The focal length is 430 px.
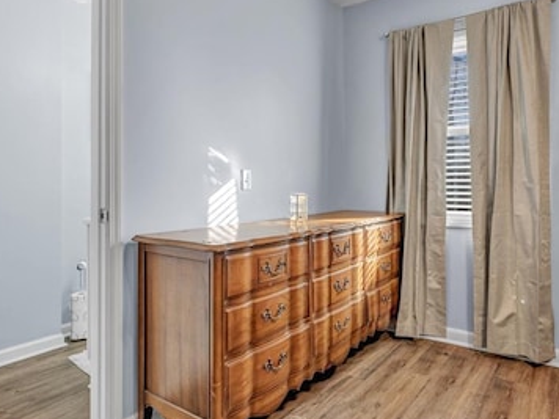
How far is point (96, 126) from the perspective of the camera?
6.07ft

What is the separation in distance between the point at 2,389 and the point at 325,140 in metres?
2.52

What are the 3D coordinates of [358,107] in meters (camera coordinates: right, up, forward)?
(0.64, 0.82, 3.33)

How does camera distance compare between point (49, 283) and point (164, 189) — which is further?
point (49, 283)

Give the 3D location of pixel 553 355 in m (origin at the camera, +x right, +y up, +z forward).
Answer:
(1.63, -0.86, 2.53)

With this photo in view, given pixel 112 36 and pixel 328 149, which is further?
pixel 328 149

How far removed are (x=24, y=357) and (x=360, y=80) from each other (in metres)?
3.03

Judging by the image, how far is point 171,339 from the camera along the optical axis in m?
1.87

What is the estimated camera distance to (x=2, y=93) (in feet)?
9.09

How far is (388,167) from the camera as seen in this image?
3143 millimetres

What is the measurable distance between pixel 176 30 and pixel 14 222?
1735mm

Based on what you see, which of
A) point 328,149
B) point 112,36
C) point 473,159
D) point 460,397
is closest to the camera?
point 112,36

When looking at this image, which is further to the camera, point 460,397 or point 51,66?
point 51,66

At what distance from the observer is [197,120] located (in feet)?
7.36

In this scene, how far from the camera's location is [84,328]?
3.22m

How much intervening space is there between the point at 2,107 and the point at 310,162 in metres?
2.05

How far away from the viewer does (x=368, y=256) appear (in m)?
2.69

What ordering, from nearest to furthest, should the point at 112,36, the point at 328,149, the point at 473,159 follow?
1. the point at 112,36
2. the point at 473,159
3. the point at 328,149

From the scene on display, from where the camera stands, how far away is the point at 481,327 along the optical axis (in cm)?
274

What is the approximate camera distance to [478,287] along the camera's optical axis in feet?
8.98

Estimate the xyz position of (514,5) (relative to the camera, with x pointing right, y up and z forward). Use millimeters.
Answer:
(1471, 1278, 2501)

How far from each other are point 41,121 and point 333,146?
211 centimetres

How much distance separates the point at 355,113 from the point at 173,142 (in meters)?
1.72
